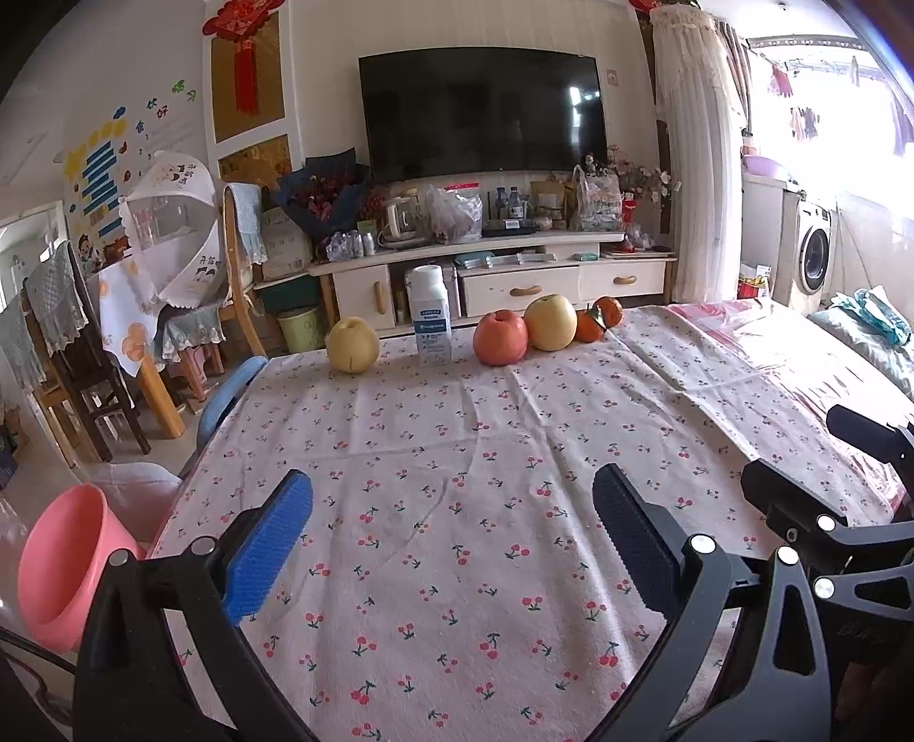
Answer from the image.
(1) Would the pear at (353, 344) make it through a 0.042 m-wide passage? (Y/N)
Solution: N
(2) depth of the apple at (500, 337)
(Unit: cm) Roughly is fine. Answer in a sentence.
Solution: The camera sees the apple at (500, 337) at a depth of 45 cm.
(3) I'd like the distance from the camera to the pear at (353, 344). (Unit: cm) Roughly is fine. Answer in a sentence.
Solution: The estimated depth of the pear at (353, 344) from the camera is 48 cm.
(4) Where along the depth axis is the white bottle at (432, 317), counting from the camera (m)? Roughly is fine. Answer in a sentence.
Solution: The camera sees the white bottle at (432, 317) at a depth of 0.47 m.
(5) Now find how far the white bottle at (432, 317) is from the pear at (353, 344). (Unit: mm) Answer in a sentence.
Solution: In the real scene, the pear at (353, 344) and the white bottle at (432, 317) are separated by 117 mm, point to point.
